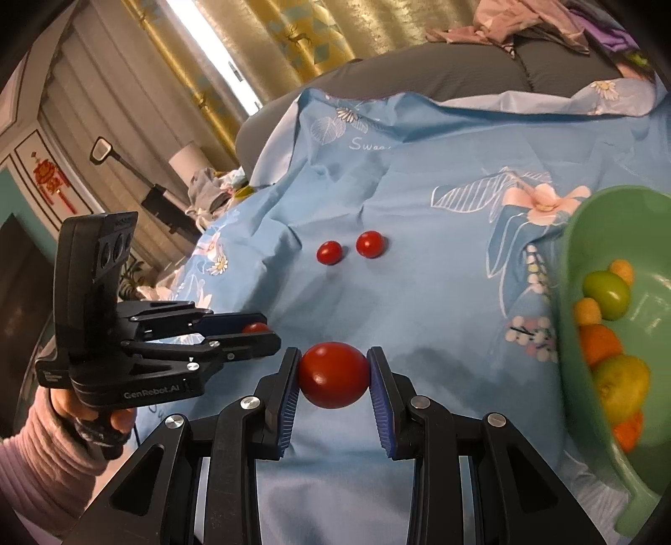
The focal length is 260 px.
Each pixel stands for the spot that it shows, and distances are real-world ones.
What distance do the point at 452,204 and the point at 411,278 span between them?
0.094m

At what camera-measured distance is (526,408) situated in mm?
98

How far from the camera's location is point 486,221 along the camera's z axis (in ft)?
0.708

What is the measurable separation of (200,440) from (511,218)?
248 millimetres

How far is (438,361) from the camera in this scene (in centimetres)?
16.9

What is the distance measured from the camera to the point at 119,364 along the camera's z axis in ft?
0.324

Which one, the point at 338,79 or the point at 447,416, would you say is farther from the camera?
the point at 338,79

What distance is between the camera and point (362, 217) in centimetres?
29.2

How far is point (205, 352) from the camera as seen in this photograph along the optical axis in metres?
0.134

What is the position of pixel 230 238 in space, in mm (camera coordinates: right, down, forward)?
(-193, -91, 447)

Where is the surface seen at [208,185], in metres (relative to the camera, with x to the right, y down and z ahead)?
(-0.391, -0.319, 0.692)

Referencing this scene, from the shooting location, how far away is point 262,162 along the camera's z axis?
0.595 m

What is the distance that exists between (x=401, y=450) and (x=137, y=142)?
1.819 metres

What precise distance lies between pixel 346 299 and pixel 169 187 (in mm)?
1630

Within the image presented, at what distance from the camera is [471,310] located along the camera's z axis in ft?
0.593

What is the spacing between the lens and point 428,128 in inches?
16.01

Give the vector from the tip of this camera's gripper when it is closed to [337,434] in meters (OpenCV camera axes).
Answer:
(0.001, 0.069, 0.036)

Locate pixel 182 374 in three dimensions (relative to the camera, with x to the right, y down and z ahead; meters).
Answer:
(-0.078, 0.044, 0.110)

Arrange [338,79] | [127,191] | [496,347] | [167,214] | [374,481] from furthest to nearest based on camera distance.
[127,191] → [167,214] → [338,79] → [496,347] → [374,481]

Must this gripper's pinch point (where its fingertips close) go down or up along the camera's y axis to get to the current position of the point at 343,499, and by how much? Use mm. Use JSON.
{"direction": "down", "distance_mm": 82}

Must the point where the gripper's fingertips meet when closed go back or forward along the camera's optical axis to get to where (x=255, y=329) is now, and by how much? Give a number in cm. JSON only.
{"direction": "forward", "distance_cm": 5.7}

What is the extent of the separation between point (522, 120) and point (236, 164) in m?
1.268

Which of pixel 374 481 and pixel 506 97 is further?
pixel 506 97

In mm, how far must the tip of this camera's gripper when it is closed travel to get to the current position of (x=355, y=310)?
113

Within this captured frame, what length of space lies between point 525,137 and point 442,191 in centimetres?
24.2

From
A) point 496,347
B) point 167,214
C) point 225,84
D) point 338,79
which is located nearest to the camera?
point 496,347

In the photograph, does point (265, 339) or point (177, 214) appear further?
point (177, 214)
